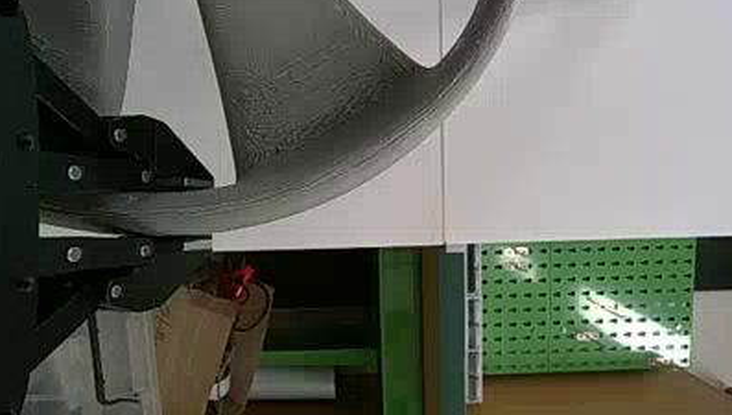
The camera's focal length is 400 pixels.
| the spot at pixel (419, 390) depth (from camera) | 21.1 inches |
| the cardboard box @ (194, 343)–the grey wheel @ (347, 155) distance | 29.7 inches |
| farthest of the cardboard box @ (194, 343) and the grey wheel @ (347, 155) | The cardboard box |
| closer one (the spot at pixel (308, 74), the spot at pixel (522, 220)) | The spot at pixel (308, 74) |
| camera distance difference the spot at pixel (707, 299) vs the spot at pixel (694, 56) | 39.3 inches |
